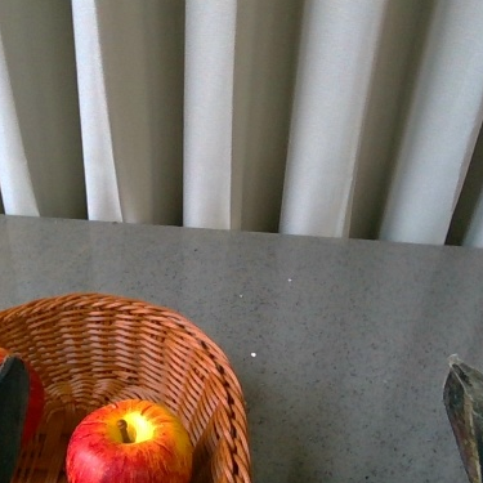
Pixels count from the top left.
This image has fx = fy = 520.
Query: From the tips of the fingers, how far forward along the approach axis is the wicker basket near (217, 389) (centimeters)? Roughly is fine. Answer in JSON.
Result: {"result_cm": 18}
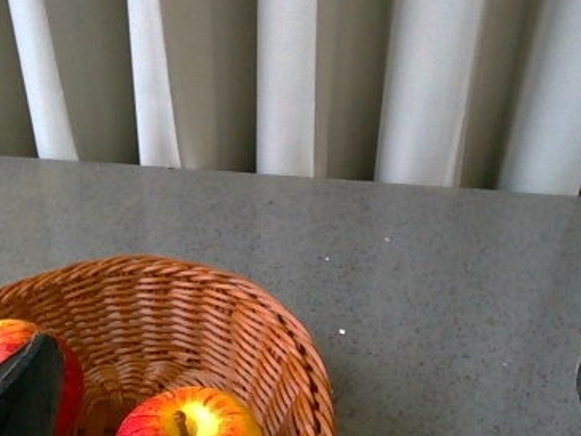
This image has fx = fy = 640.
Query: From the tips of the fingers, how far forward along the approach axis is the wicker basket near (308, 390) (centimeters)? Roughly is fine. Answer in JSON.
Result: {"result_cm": 16}
